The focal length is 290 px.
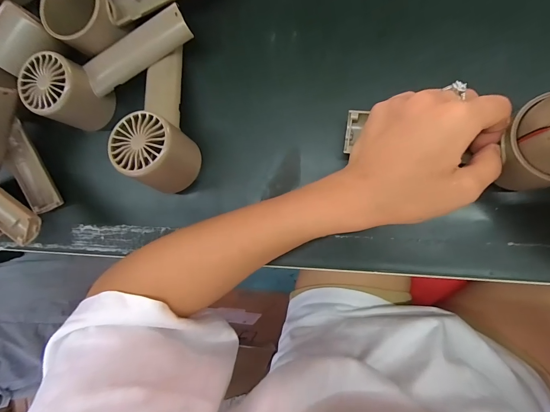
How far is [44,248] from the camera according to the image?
0.308 meters

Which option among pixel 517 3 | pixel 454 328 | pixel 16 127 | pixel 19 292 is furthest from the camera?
pixel 19 292

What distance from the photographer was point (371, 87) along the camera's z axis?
261 millimetres

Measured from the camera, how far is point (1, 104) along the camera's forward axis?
0.857ft

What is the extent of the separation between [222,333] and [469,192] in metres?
0.217

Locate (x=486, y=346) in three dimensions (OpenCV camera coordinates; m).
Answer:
(0.251, 0.167, 0.341)

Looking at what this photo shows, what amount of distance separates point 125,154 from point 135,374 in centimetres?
15.5

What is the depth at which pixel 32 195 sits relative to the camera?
296mm

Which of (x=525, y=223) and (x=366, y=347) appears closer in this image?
(x=525, y=223)

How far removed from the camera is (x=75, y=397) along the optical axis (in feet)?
0.516

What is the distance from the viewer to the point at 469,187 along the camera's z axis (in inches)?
6.51

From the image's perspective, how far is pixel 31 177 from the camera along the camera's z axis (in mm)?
297

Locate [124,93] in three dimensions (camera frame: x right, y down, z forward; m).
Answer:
(-0.156, -0.117, 0.300)

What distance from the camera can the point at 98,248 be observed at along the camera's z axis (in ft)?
0.971

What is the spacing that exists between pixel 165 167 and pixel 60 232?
0.561 feet

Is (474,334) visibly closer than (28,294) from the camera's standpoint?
Yes

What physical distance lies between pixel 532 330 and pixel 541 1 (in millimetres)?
385

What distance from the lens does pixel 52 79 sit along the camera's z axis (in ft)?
0.823

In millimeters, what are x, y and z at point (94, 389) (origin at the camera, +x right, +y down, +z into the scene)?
(-100, 102, 162)

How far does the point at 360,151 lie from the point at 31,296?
69.5cm

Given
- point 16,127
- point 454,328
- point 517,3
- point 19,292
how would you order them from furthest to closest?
point 19,292
point 454,328
point 16,127
point 517,3

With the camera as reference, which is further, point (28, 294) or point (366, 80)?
point (28, 294)

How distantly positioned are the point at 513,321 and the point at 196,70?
516mm
